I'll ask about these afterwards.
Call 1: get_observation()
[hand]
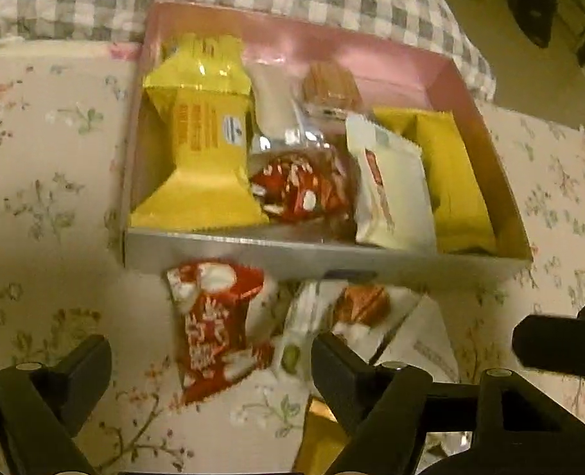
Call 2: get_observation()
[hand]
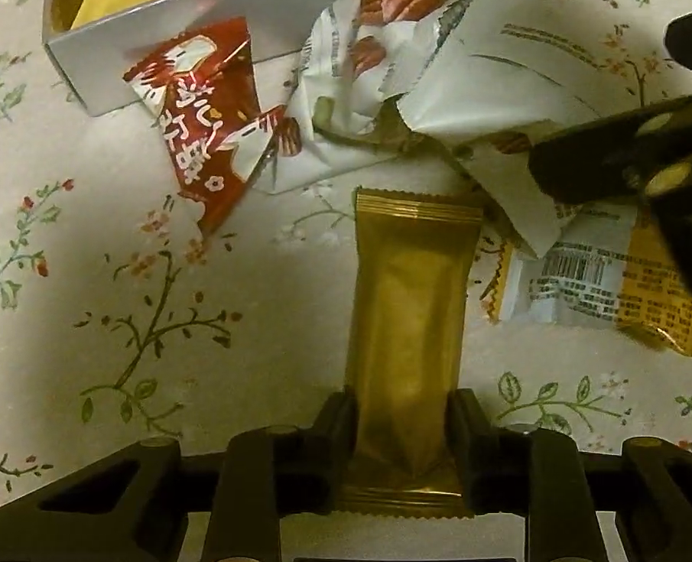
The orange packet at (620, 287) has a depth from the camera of 0.16 m.
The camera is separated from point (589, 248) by 0.17 m.
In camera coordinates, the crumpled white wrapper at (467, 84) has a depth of 0.14 m.
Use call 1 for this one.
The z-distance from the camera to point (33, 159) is 0.26 m.
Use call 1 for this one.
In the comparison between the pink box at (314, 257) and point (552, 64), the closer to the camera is the pink box at (314, 257).
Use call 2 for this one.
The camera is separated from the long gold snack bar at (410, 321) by 0.16 m.
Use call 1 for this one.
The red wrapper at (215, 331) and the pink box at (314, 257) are 0.06 m apart.
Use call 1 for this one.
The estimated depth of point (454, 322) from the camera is 0.30 m.
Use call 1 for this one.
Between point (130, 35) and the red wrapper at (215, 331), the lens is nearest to the red wrapper at (215, 331).
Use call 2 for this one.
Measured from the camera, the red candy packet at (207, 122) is 0.17 m away.
